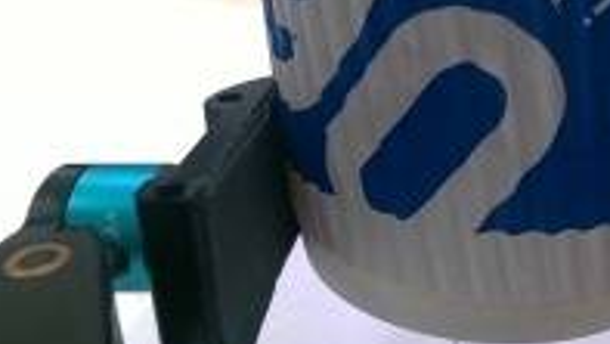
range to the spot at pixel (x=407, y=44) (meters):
0.072
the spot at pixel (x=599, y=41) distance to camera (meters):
0.066
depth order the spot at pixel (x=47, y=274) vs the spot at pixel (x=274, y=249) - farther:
spot at pixel (x=274, y=249)
